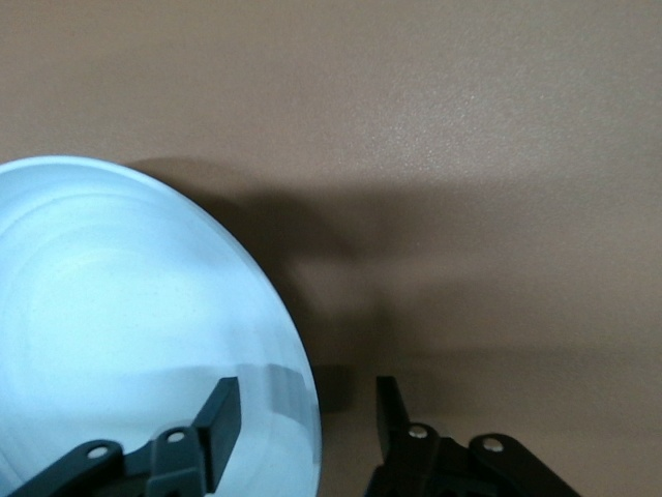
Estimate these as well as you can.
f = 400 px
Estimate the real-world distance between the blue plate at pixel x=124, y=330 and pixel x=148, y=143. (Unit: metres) The vector from the blue plate at pixel x=124, y=330 to pixel x=148, y=143 has a length of 0.086 m.
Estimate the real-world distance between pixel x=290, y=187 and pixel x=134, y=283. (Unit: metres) The vector from pixel x=290, y=187 to pixel x=134, y=283 has a length of 0.084 m.
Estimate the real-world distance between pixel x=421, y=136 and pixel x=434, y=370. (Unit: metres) The vector from pixel x=421, y=136 to pixel x=434, y=370 has a length of 0.094 m.
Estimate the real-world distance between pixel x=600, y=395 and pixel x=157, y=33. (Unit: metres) The vector from pixel x=600, y=395 to pixel x=157, y=33 has a length of 0.229 m.
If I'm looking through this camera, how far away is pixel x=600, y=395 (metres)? Pixel x=600, y=395 appears at a camera distance of 0.155 m.
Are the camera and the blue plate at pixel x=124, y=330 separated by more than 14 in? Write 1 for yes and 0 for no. 0
